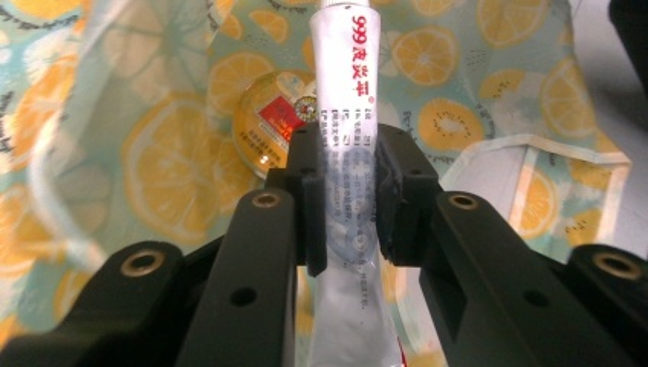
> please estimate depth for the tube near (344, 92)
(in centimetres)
8.7 centimetres.
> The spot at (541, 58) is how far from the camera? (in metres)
0.205 metres.
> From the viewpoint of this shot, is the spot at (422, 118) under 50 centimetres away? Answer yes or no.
Yes.
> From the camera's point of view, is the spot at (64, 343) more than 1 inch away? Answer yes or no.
Yes.
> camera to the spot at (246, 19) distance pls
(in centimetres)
23.3 centimetres.
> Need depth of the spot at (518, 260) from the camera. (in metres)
0.062 metres.
